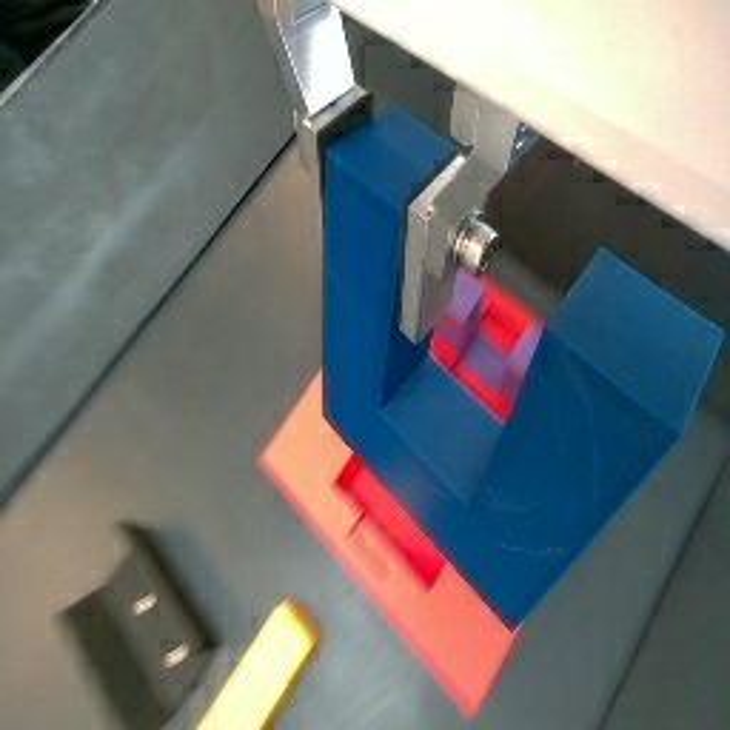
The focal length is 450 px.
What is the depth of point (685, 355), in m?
0.094
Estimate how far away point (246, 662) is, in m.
0.370
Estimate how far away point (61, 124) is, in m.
0.471
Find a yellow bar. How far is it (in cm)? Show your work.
Location: (266, 674)
Opposite edges: (239, 662), (287, 693)
Size in the image = sqrt((287 - 239)^2 + (693 - 662)^2) = 57 px
Actual size: about 4.5 cm
Distance from the camera = focal length * actual size / size in the image = 450 * 4.5 / 57 = 35.5 cm
